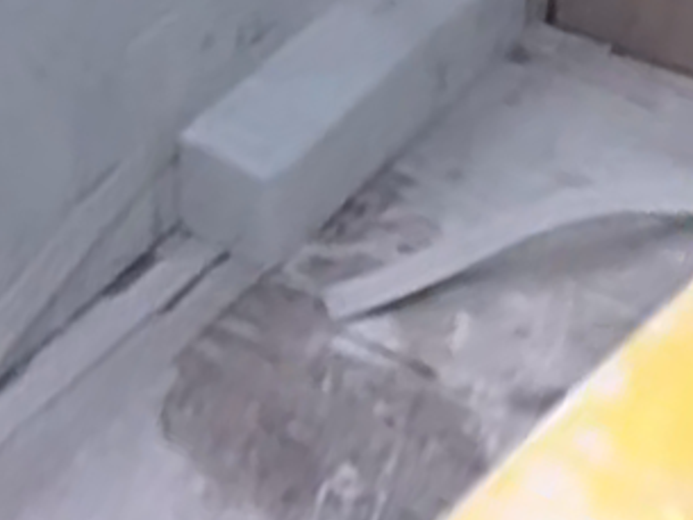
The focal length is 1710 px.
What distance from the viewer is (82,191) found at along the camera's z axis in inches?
55.08

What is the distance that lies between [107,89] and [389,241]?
281 millimetres

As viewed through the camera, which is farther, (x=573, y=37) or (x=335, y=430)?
(x=573, y=37)

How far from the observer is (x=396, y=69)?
1510mm

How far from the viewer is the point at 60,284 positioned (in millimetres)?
1410

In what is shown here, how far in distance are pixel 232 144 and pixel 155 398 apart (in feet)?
0.79

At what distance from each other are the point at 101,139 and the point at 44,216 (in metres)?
0.08

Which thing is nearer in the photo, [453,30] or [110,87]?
[110,87]

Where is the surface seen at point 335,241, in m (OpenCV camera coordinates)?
(-0.010, -0.016, 1.499)

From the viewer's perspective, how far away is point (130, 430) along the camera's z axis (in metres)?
1.36

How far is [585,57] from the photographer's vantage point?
1.63 metres

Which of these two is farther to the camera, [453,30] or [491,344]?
[453,30]

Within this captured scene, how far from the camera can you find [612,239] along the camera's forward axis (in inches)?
55.95

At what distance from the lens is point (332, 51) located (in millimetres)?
1511

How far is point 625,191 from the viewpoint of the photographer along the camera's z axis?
1.46 meters

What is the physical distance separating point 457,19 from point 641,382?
0.96 meters

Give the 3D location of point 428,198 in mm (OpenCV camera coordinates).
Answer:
(73, -54, 1513)

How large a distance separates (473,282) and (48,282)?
351 millimetres

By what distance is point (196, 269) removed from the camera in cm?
149.2

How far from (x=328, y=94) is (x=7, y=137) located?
31.0 centimetres

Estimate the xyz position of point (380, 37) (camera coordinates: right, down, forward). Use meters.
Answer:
(0.031, -0.199, 1.523)
